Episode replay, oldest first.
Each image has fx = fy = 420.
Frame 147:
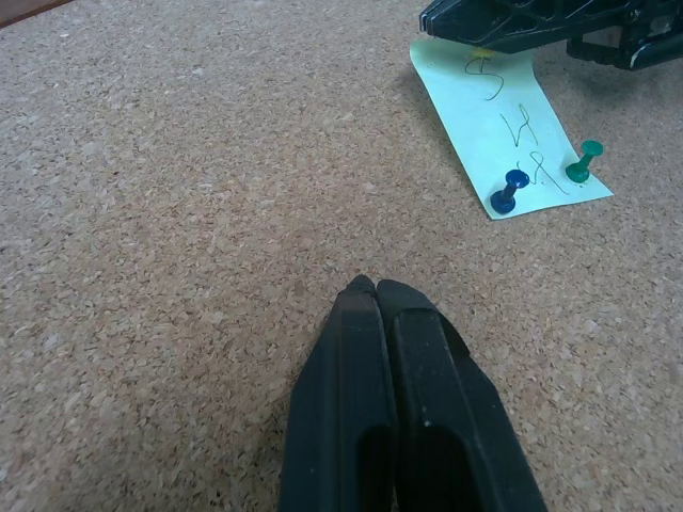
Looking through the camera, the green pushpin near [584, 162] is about 0.14m away.
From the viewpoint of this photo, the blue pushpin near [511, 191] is 0.13m away.
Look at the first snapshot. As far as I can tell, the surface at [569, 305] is 0.11m from the camera.
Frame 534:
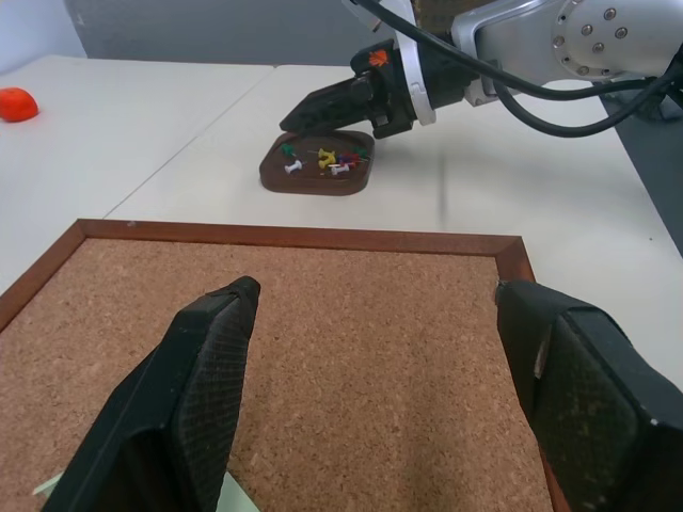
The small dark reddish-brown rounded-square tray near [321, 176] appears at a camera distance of 0.32m.
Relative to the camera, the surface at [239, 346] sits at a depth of 0.09m.
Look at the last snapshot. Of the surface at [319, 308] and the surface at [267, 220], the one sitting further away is the surface at [267, 220].
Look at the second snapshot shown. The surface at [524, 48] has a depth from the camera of 0.25m.
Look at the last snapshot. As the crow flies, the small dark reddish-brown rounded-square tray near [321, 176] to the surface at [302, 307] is 0.13m.
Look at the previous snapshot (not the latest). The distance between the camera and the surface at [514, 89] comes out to 0.16m.
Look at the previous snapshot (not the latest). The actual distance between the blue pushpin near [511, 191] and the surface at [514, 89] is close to 0.06m.
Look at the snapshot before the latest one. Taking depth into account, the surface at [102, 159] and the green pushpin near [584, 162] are 0.15m apart.
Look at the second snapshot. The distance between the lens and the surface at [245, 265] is 0.25m.
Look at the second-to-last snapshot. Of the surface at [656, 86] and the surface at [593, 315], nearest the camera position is the surface at [593, 315].
